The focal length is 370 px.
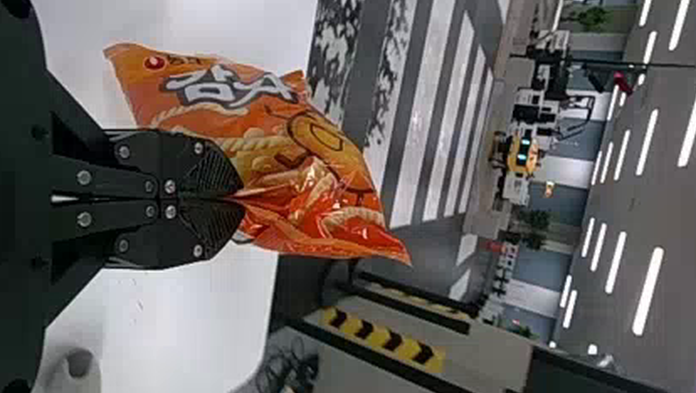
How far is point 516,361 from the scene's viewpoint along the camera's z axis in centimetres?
211.7

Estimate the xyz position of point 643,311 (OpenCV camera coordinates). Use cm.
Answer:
(404.2, 158.1, 485.8)

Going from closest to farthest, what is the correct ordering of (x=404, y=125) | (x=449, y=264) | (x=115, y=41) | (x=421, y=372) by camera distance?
(x=115, y=41)
(x=421, y=372)
(x=404, y=125)
(x=449, y=264)

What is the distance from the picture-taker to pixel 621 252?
6.73 m

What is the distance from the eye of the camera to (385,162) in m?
2.75

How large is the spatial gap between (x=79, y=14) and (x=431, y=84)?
3.26 metres

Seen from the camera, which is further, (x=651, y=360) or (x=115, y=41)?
(x=651, y=360)

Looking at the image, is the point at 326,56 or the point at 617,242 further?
the point at 617,242

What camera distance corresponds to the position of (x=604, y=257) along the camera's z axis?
7942mm

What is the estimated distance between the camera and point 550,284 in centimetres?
1180.2

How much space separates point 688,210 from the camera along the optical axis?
427.8cm

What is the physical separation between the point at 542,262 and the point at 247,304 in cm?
1333.2

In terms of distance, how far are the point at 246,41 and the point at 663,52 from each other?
31.255 ft

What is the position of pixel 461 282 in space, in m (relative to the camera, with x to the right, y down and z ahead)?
(2.284, 1.745, 7.285)

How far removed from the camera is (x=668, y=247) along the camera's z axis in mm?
4648

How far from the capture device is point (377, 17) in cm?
218.3

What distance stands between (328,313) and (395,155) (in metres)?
1.30
